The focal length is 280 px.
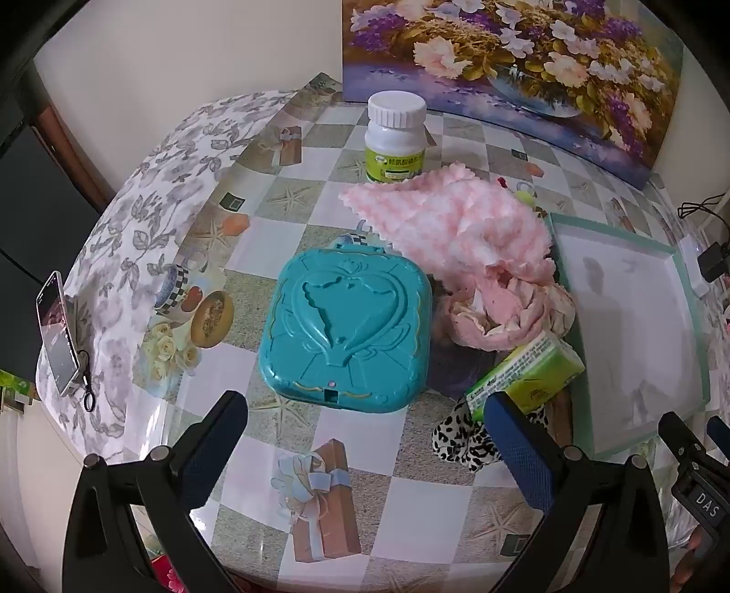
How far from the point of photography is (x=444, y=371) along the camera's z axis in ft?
0.562

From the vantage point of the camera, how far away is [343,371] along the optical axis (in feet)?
0.397

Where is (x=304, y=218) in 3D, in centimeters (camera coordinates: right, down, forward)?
(-5.9, -9.5, 26.6)

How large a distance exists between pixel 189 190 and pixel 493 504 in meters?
0.485

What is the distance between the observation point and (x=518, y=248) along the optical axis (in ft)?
0.540

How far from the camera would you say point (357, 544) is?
151 mm

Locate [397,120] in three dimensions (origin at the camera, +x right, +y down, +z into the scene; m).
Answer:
(0.028, -0.159, 0.189)

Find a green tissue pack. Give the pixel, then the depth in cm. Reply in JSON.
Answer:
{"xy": [529, 374], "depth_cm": 12.2}

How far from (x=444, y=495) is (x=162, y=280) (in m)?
0.336

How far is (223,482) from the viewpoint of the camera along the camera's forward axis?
17.2 cm

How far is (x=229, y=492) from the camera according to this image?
169mm

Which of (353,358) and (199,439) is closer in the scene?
(199,439)

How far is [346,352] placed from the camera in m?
0.122

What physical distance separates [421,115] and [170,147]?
485 mm

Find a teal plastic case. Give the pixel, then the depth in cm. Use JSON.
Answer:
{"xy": [347, 329], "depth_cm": 12.6}

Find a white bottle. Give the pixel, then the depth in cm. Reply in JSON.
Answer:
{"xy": [396, 137], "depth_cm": 20.6}

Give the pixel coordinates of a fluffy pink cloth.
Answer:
[456, 224]

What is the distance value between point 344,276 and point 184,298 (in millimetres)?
181

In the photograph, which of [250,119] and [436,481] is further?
[250,119]

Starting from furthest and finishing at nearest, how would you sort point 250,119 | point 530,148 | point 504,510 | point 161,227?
point 250,119 > point 530,148 > point 161,227 > point 504,510

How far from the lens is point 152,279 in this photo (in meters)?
0.251
